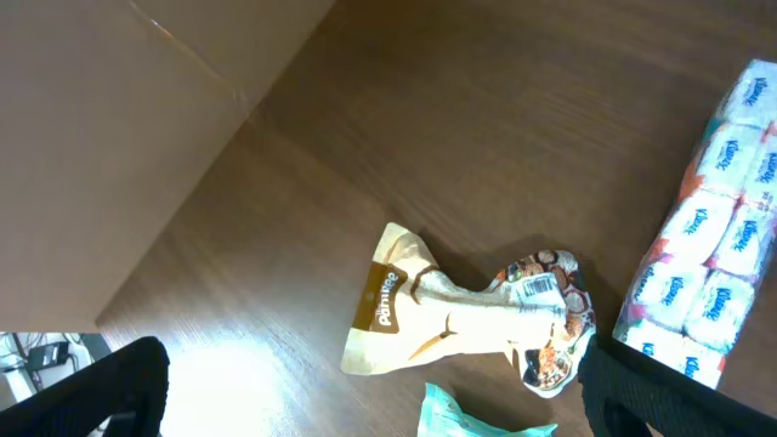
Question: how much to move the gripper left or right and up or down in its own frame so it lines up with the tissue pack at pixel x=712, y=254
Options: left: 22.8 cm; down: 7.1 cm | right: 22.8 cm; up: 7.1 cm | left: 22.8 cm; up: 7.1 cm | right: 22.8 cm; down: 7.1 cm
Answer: right: 22.8 cm; down: 7.1 cm

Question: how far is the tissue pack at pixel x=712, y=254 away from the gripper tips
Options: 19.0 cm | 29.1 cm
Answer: 29.1 cm

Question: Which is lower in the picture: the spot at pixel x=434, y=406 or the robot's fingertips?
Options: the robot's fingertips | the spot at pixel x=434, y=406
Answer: the spot at pixel x=434, y=406

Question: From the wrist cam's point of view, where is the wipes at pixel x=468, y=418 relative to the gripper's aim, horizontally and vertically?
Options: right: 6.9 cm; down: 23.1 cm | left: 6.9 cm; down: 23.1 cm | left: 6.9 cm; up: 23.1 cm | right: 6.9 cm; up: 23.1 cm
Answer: right: 6.9 cm; down: 23.1 cm

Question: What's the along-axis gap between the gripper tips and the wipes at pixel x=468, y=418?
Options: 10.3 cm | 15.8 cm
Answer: 15.8 cm

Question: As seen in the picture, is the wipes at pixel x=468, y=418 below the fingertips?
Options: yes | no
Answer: yes

